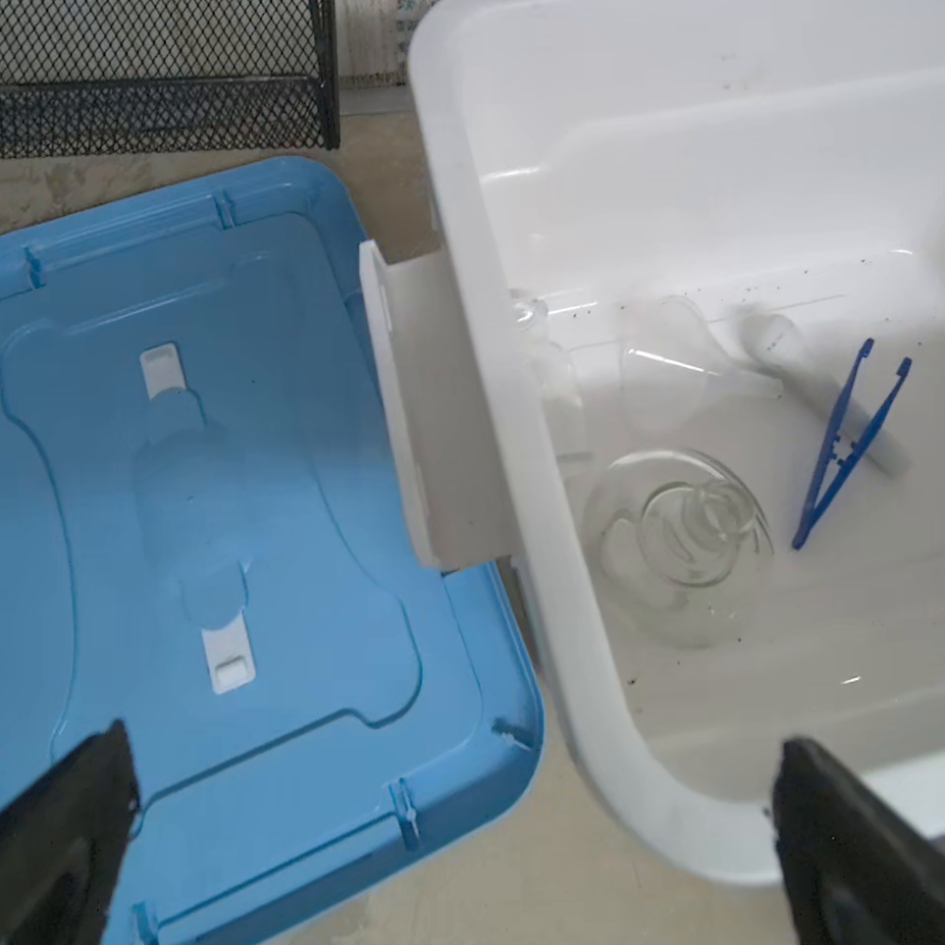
Q: Is it the blue lid at (210,496) or the white pestle at (775,342) that is farther from the gripper's fingertips?
A: The white pestle.
Q: Which side of the image would the dark blue tweezers at (852,443) move toward on its way to the funnel at (668,363), the left or the right?
A: Left.
